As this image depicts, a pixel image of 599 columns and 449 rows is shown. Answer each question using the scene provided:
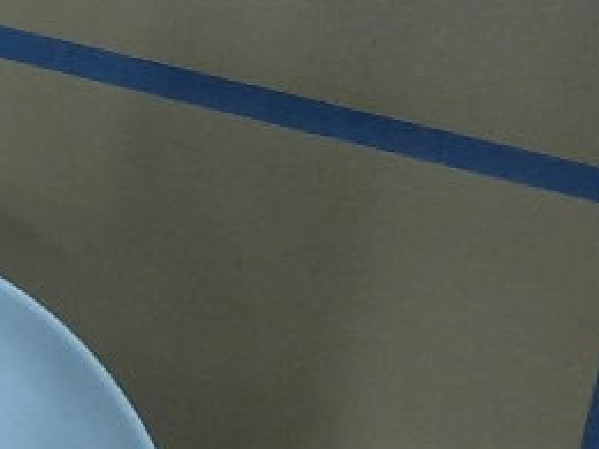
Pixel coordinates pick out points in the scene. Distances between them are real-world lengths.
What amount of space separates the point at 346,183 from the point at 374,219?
1.4 centimetres

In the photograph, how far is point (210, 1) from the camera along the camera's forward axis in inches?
12.72

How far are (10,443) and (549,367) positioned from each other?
161mm

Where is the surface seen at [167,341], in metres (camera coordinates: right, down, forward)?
(-0.040, 0.036, 0.323)

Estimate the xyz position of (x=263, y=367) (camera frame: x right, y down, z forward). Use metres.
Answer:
(-0.011, 0.043, 0.321)

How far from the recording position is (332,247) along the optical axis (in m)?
0.321

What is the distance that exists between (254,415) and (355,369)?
0.033m

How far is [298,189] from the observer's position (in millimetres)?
322

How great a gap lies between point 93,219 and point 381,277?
89 millimetres

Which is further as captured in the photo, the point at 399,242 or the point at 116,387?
the point at 399,242

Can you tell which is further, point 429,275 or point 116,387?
point 429,275

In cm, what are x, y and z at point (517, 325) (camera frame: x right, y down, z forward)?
(6.3, 3.0, 31.9)

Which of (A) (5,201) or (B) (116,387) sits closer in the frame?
(B) (116,387)

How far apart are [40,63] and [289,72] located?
7.7cm

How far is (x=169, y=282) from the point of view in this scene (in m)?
0.323

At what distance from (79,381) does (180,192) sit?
0.065 m

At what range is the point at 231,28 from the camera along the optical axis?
32.3 centimetres

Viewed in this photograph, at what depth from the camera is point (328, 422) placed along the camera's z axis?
0.321 metres

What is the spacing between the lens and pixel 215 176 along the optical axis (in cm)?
32.2

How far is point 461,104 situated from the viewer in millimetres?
321

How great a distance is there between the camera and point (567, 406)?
1.045 feet
